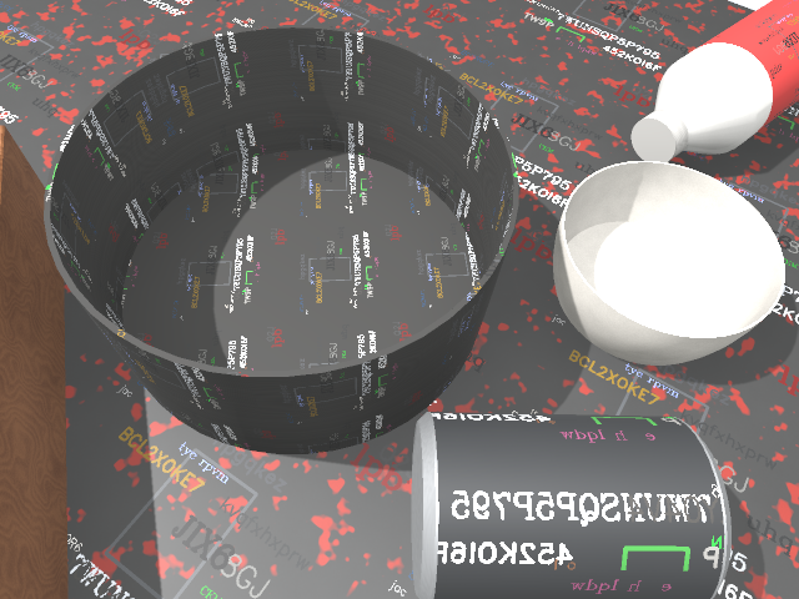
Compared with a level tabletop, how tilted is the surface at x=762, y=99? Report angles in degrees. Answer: 53
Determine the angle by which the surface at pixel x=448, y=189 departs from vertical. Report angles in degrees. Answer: 1
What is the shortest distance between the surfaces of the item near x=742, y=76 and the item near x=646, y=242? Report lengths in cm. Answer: 2
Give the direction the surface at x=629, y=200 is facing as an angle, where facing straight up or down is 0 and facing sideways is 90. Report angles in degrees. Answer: 78
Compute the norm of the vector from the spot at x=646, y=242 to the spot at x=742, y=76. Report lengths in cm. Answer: 11
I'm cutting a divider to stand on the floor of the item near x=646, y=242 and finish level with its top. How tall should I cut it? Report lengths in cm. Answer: 4
